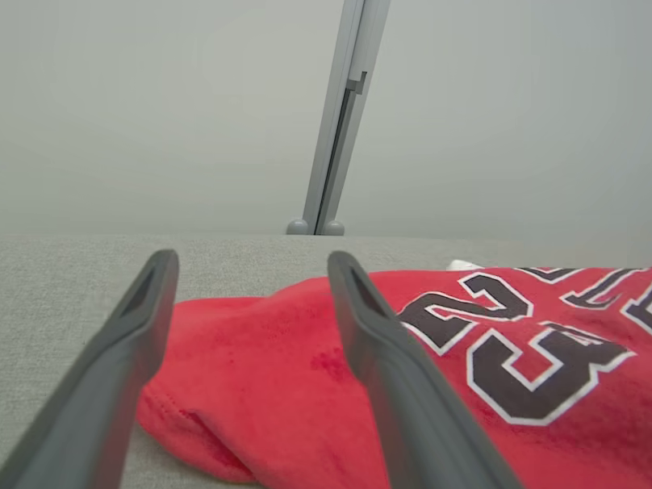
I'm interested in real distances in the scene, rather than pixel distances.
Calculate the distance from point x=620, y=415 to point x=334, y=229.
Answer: Straight line: 58.5 cm.
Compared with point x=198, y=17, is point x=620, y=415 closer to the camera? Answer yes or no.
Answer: yes
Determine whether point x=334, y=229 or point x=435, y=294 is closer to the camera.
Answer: Point x=435, y=294 is closest.
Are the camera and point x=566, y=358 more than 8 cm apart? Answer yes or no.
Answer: yes
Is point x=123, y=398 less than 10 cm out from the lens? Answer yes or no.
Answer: yes
